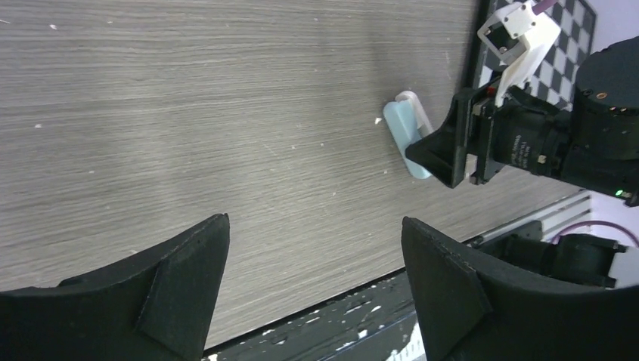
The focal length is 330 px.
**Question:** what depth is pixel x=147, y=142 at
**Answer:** Roughly 270 millimeters.

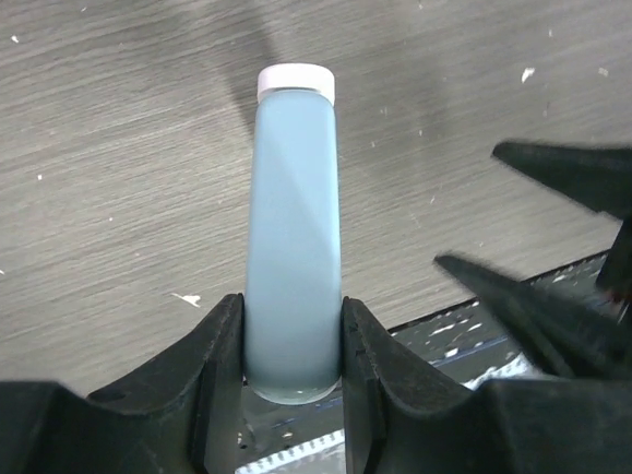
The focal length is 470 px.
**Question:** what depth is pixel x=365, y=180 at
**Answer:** Roughly 330 millimeters.

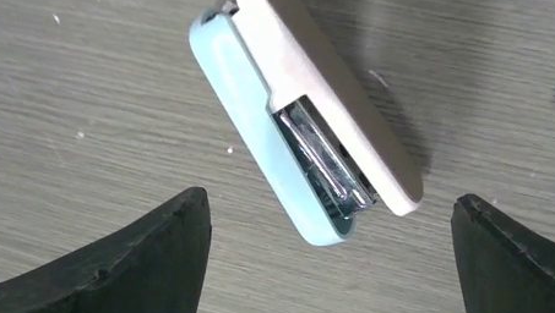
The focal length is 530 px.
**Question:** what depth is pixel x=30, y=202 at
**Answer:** Roughly 300 millimeters.

